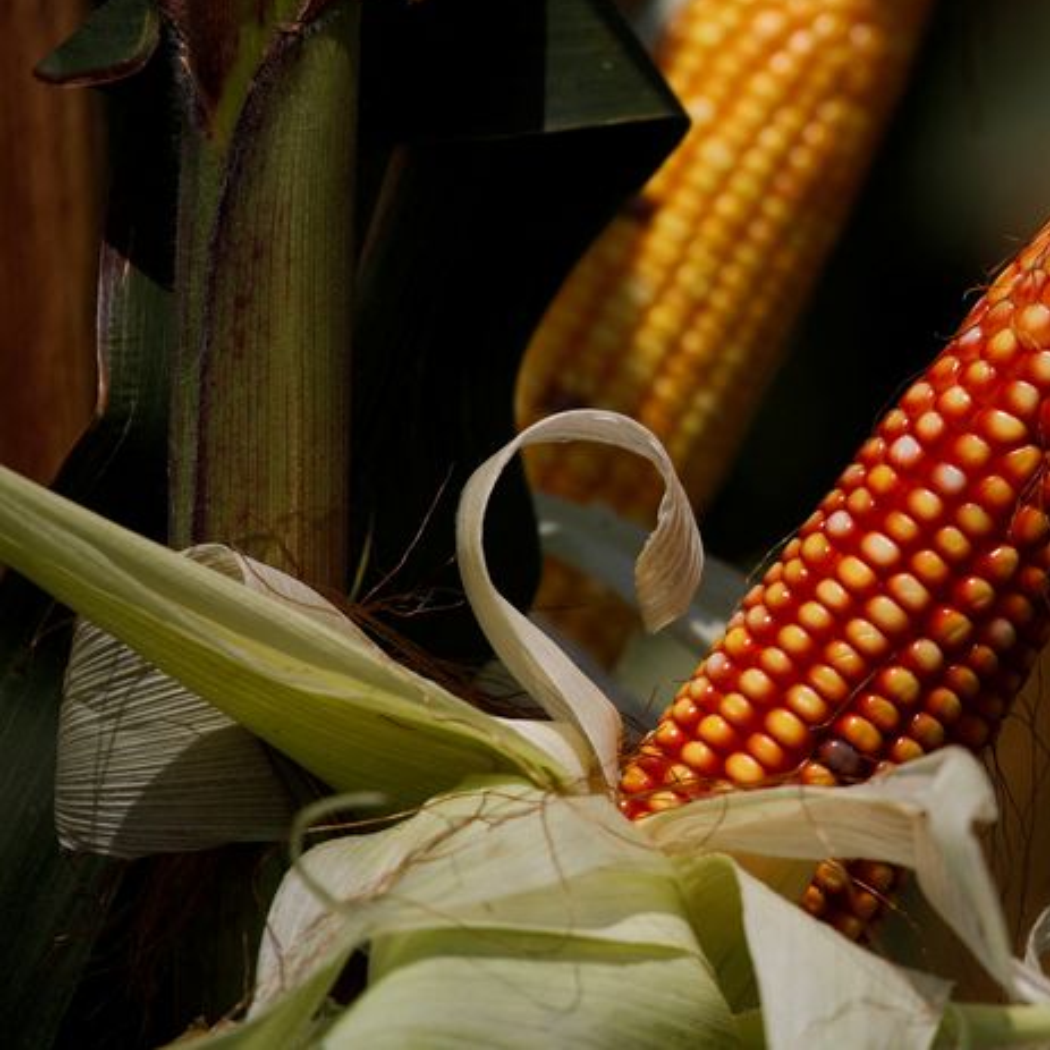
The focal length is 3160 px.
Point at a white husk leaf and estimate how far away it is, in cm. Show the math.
Position in the image: (654, 577)
Edge pixels: (599, 413), (604, 781)
Span in pixels = sqrt((604 - 599)^2 + (781 - 413)^2) = 368 px
Actual span: about 5.9 cm
Depth = focal length * actual span / span in pixels = 3160 * 5.9 / 368 = 50.7 cm
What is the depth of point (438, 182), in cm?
60.4
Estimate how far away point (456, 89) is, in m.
0.577
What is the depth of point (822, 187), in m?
0.756
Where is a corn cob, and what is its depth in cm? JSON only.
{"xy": [983, 493], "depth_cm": 50.5}
